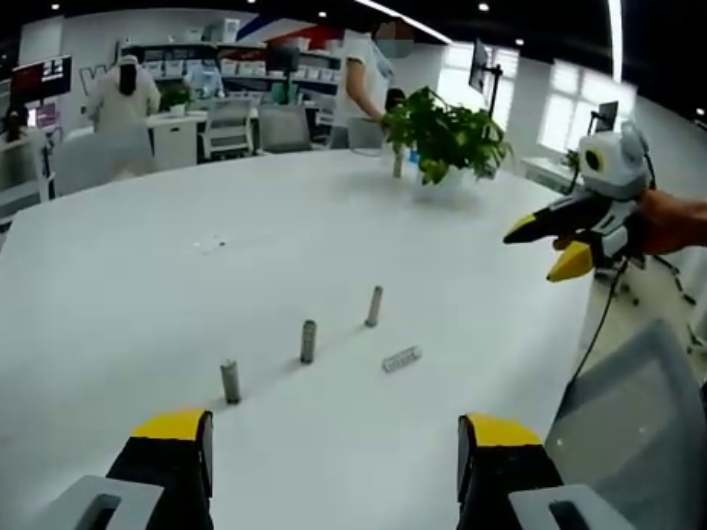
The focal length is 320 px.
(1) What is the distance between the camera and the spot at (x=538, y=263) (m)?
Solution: 0.685 m.
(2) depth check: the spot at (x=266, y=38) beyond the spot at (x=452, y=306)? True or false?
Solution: True.
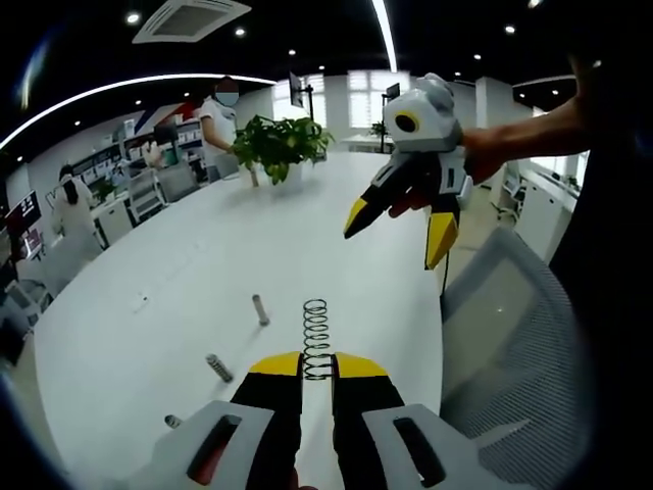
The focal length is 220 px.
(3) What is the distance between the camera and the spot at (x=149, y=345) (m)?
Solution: 0.267 m.
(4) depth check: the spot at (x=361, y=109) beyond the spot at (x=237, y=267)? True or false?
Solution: True.
